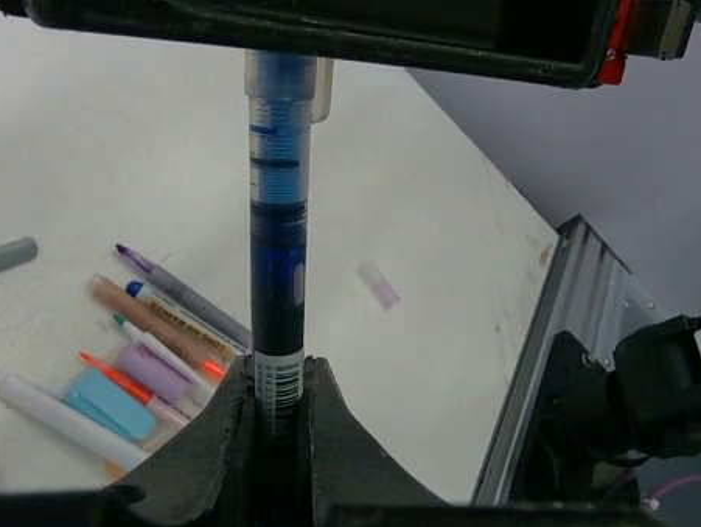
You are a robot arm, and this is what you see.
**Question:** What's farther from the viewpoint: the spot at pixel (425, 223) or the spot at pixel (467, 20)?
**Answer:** In terms of distance to the camera, between the spot at pixel (425, 223) and the spot at pixel (467, 20) the larger belongs to the spot at pixel (425, 223).

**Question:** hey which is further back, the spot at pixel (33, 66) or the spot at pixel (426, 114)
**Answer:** Between the spot at pixel (33, 66) and the spot at pixel (426, 114), the object deeper in the scene is the spot at pixel (426, 114).

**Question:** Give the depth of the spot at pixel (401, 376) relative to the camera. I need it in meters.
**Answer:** The depth of the spot at pixel (401, 376) is 0.455 metres.

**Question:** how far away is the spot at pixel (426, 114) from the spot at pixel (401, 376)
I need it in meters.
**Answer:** The estimated distance from the spot at pixel (426, 114) to the spot at pixel (401, 376) is 0.316 metres.

